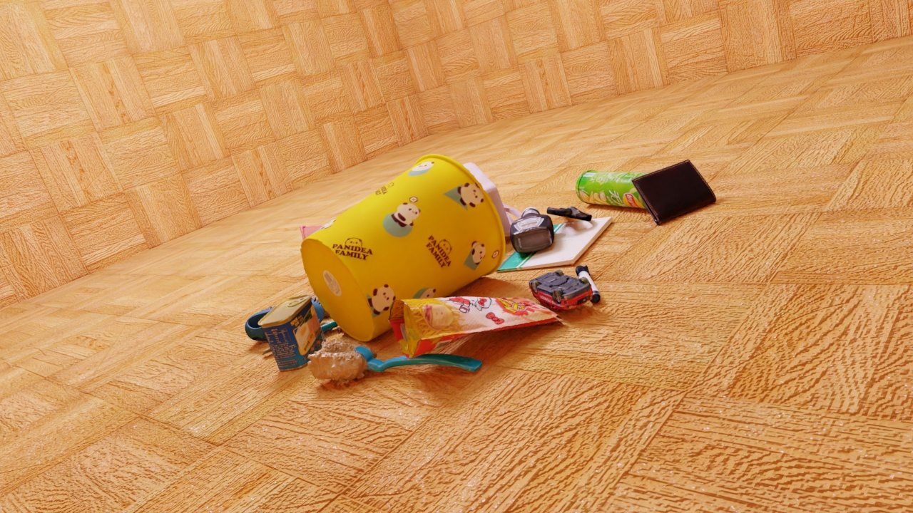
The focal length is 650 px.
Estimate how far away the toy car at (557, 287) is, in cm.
90.0
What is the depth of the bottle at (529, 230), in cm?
122.3
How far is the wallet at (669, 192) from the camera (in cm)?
114.7
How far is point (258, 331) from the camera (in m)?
1.099
